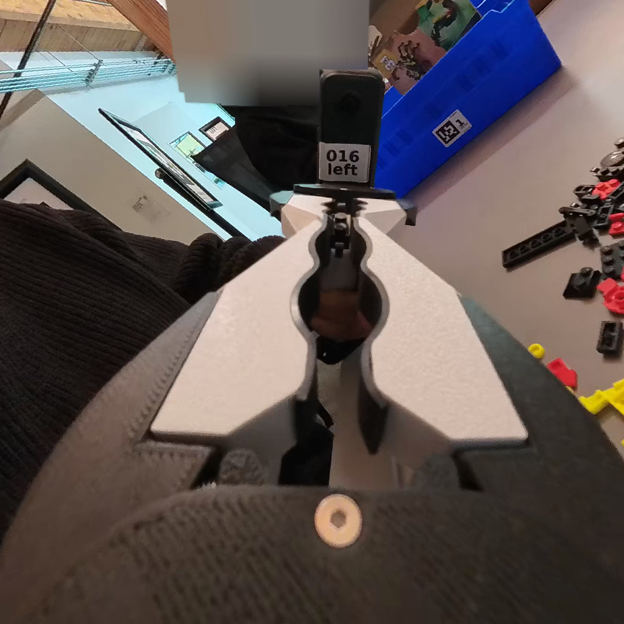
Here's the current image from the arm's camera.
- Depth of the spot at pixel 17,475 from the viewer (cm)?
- 24.3 cm.
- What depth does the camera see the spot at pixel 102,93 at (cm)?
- 402.0 cm.
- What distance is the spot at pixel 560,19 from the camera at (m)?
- 0.469 m.
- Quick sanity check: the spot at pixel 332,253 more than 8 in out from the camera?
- No.
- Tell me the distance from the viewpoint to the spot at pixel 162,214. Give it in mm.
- 3888 mm.
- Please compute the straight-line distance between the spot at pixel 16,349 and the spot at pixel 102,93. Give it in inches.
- 193.0 in.
